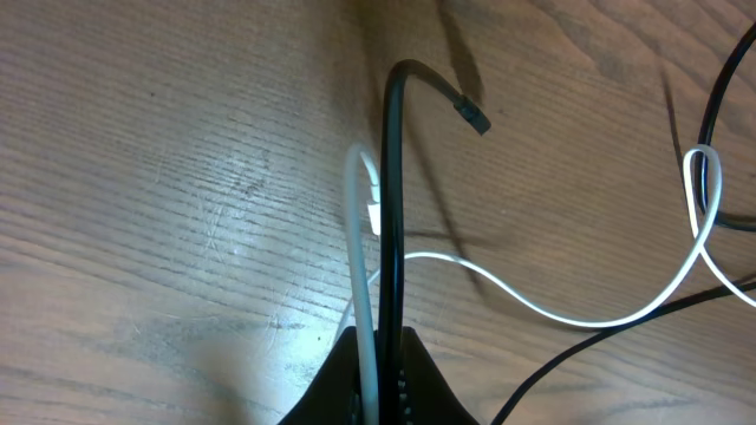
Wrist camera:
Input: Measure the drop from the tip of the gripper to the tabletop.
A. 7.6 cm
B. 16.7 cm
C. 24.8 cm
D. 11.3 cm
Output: D
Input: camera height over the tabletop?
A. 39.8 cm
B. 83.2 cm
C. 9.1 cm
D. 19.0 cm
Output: D
